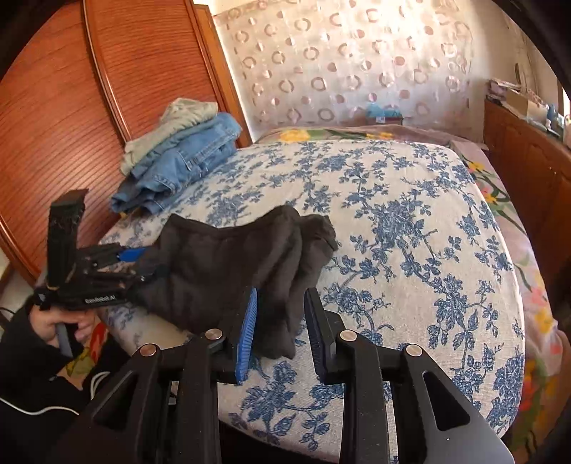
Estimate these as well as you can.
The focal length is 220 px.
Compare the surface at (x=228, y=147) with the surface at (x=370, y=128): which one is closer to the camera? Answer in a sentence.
It's the surface at (x=228, y=147).
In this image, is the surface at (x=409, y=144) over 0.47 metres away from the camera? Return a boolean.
false
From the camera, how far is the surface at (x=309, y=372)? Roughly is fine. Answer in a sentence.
I'd estimate 0.13 metres.
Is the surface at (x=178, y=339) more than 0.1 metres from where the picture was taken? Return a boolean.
true
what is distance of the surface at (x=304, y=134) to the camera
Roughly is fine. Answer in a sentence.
The depth is 1.28 metres.
